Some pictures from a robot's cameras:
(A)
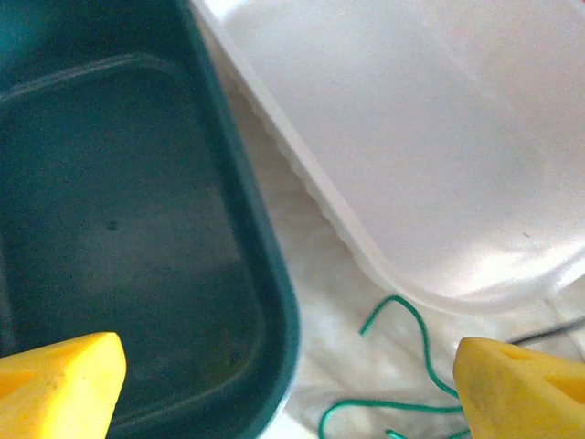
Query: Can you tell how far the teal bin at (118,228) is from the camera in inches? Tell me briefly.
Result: Maybe 8.0 inches.
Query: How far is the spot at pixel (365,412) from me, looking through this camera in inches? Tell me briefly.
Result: Roughly 7.2 inches from the viewpoint.
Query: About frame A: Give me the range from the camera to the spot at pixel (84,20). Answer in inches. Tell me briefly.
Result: 7.9 inches or so.
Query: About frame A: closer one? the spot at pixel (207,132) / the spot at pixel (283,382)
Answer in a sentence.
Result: The spot at pixel (283,382) sits closer.
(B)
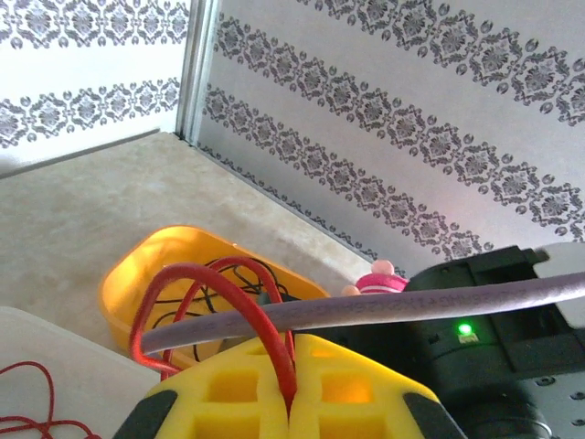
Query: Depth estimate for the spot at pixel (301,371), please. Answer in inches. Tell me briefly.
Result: Somewhere near 2.8 inches.
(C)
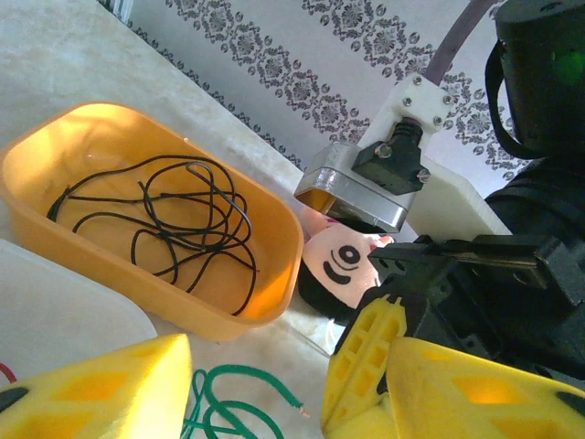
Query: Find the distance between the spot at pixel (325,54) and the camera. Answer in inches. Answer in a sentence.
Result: Its depth is about 21.6 inches.
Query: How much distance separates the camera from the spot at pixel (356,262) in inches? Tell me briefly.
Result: Roughly 14.0 inches from the viewpoint.
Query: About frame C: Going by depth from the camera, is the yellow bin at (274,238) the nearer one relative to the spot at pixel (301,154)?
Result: yep
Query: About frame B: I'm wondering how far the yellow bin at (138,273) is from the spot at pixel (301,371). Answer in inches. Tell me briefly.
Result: Roughly 15.5 inches in a straight line.
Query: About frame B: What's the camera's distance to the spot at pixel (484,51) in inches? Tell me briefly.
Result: Approximately 18.7 inches.
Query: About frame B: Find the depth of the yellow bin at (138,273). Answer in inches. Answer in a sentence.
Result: The camera is 16.6 inches from the yellow bin at (138,273).
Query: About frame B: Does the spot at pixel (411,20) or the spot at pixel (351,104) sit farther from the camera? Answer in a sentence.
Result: The more distant is the spot at pixel (351,104).
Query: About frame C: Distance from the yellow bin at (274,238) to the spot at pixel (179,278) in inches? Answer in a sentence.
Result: I'd say 4.3 inches.
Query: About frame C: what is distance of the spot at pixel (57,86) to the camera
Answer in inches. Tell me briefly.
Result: 16.0 inches or so.
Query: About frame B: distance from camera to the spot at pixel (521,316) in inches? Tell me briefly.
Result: 5.8 inches, roughly.
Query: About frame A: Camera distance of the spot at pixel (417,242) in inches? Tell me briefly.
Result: About 8.1 inches from the camera.
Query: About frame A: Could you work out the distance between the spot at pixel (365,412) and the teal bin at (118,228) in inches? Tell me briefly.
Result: Roughly 6.5 inches in a straight line.
